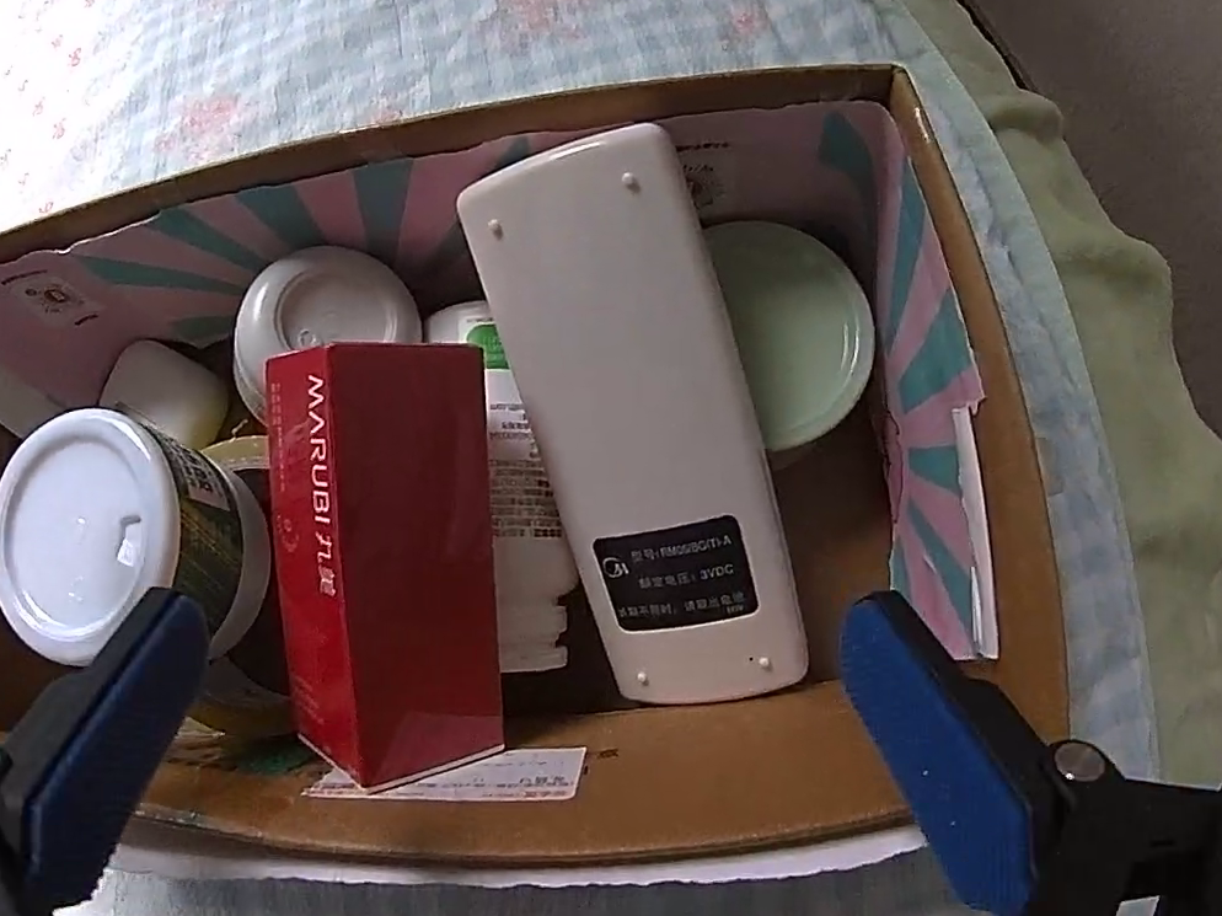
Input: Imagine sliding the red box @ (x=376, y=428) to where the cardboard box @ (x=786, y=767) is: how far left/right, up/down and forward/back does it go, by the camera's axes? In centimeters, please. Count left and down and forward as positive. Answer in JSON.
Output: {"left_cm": -9.0, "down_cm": 7.4, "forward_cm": -2.2}
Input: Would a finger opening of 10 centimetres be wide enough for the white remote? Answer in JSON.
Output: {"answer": true}
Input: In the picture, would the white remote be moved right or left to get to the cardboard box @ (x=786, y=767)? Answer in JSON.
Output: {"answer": "right"}
